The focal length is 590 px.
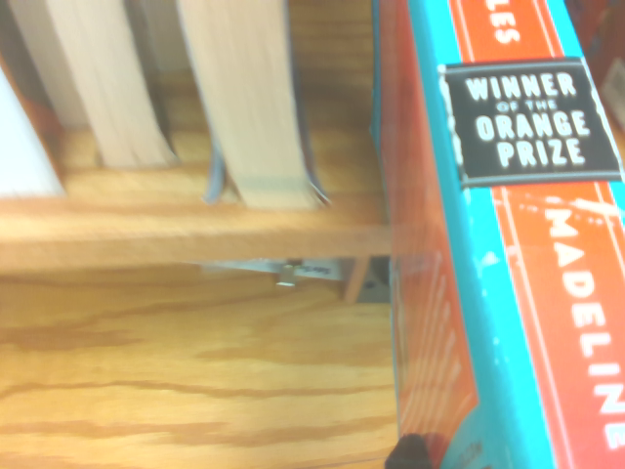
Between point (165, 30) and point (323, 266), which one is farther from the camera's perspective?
point (323, 266)

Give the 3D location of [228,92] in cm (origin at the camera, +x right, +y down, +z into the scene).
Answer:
(-2.6, -4.1, 18.0)

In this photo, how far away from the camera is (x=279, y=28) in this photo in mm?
167

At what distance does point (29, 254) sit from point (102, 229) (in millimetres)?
25

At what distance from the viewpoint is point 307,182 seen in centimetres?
20.6

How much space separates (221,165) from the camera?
209mm

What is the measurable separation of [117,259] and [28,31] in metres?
0.081

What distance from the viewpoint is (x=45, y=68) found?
0.208 meters

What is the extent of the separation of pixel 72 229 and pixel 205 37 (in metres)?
0.079

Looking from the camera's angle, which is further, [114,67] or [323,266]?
[323,266]

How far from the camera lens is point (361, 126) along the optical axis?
0.244m

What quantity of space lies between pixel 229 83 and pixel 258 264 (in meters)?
0.394

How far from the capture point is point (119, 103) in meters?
0.203

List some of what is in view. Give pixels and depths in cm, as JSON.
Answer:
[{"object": "standing books", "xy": [245, 98], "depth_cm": 18.2}]

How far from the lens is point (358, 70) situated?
0.875ft

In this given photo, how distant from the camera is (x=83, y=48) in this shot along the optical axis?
0.190 meters

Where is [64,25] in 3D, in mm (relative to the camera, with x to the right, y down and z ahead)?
(-77, -63, 185)
